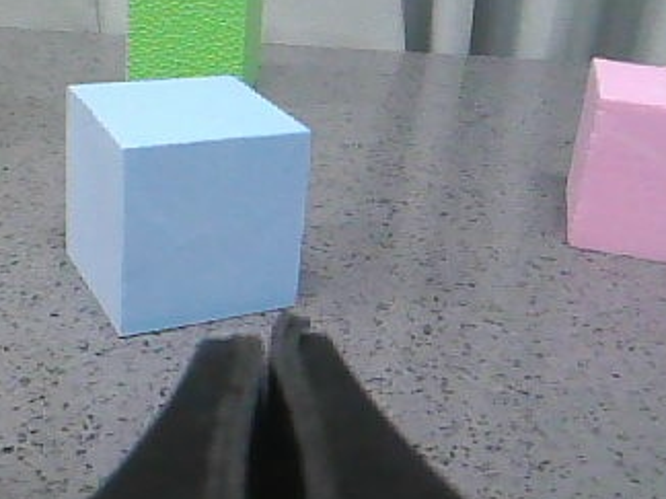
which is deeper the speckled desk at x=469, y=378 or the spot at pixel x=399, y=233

The spot at pixel x=399, y=233.

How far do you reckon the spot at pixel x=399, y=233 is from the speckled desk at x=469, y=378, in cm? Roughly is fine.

10 centimeters.

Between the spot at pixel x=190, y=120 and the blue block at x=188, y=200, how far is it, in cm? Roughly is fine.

3 centimeters.

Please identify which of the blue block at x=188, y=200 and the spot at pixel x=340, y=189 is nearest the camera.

The blue block at x=188, y=200.

